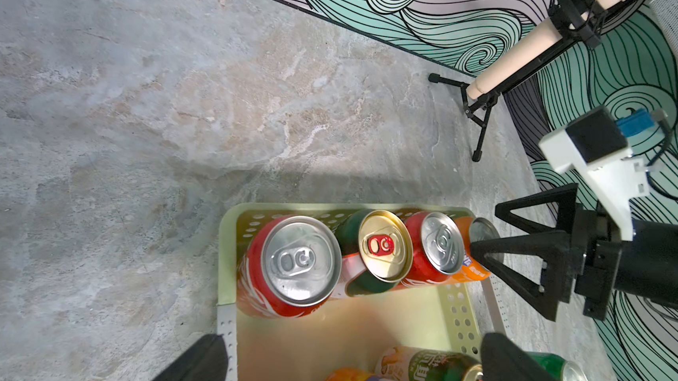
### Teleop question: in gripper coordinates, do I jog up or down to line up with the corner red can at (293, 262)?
down

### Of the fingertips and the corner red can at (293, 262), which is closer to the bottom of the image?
the fingertips

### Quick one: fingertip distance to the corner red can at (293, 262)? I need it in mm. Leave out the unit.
83

